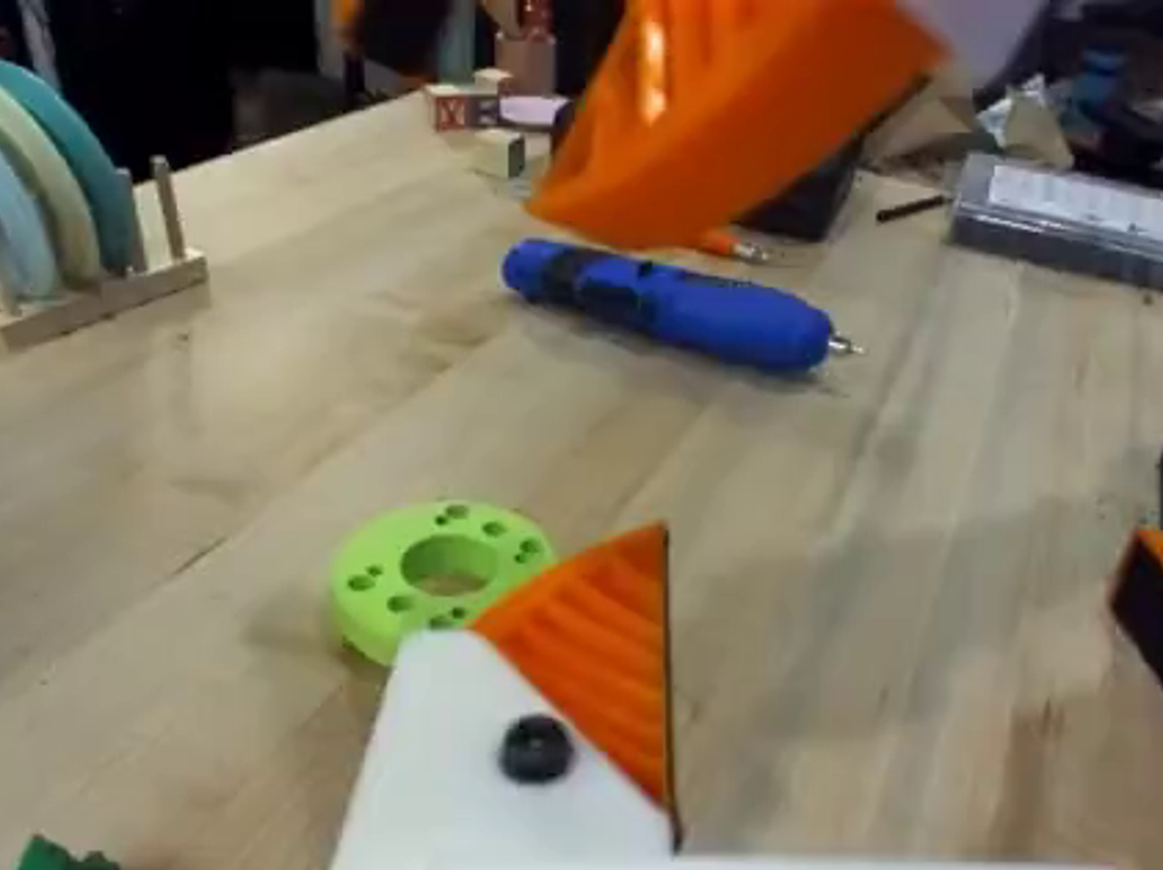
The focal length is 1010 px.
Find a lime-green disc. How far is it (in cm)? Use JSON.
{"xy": [437, 556], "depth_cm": 41.0}
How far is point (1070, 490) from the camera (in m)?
0.54
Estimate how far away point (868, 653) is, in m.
0.41
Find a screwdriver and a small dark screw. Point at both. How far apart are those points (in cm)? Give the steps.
Screwdriver: at (733, 319), depth ≈ 58.0 cm
Small dark screw: at (537, 741), depth ≈ 12.4 cm
Offset in the image plane ≈ 14.8 cm
Depth offset = 58.0 - 12.4 = 45.6 cm
Distance = √(offset in the image plane² + depth offset²) = √(14.8² + 45.6²) = 47.9 cm
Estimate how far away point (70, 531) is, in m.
0.41
